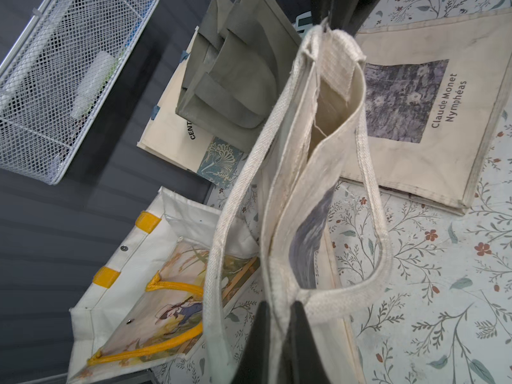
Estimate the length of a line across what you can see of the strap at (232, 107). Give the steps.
Physical size ≈ 12.8 cm
Opposite edges: (199, 82), (256, 126)
Apparent size = √((256 − 199)² + (126 − 82)²) = 72 px
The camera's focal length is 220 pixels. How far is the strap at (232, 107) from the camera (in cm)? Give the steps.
Depth = focal length × physical size ÷ apparent size = 220 × 12.8 ÷ 72 = 39.1 cm
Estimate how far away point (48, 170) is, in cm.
35.0
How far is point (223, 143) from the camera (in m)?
0.650
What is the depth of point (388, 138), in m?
0.446
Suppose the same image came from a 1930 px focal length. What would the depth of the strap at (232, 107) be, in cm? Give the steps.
Depth = focal length × physical size ÷ apparent size = 1930 × 12.8 ÷ 72 = 343.1 cm
